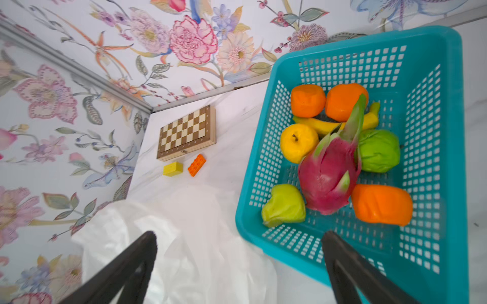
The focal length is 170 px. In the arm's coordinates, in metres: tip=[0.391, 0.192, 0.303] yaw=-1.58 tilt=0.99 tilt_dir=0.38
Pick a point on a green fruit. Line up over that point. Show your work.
Green fruit: at (284, 209)
Going straight down, the gripper lands at: (311, 229)
Offset right in the picture ≈ -0.031 m
Offset up in the picture ≈ 0.031 m
Picture right, in the arm's axes = (cos(yaw), sin(yaw)) = (cos(-1.58), sin(-1.58)) = (-0.009, -1.000)
Picture up, in the arm's axes = (-sin(yaw), cos(yaw)) = (1.000, -0.009)
Move = offset right × picture right + offset up × picture up = -0.031 × (-0.009, -1.000) + 0.031 × (1.000, -0.009) = (0.031, 0.031) m
Target = tip + move = (0.391, 0.192) + (0.031, 0.031) = (0.422, 0.223) m
Distance to move = √(0.031² + 0.031²) = 0.044 m
Lined up to begin with (within 0.02 m)? 0.044 ≥ 0.02, so no
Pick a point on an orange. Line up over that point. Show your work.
Orange: at (344, 94)
Going straight down, the gripper lands at: (311, 229)
Offset right in the picture ≈ 0.103 m
Offset up in the picture ≈ 0.222 m
Picture right, in the arm's axes = (cos(yaw), sin(yaw)) = (cos(-1.58), sin(-1.58)) = (-0.009, -1.000)
Picture up, in the arm's axes = (-sin(yaw), cos(yaw)) = (1.000, -0.009)
Move = offset right × picture right + offset up × picture up = 0.103 × (-0.009, -1.000) + 0.222 × (1.000, -0.009) = (0.221, -0.105) m
Target = tip + move = (0.391, 0.192) + (0.221, -0.105) = (0.612, 0.087) m
Distance to move = √(0.221² + (-0.105)²) = 0.245 m
Lined up to begin with (within 0.02 m)? 0.245 ≥ 0.02, so no
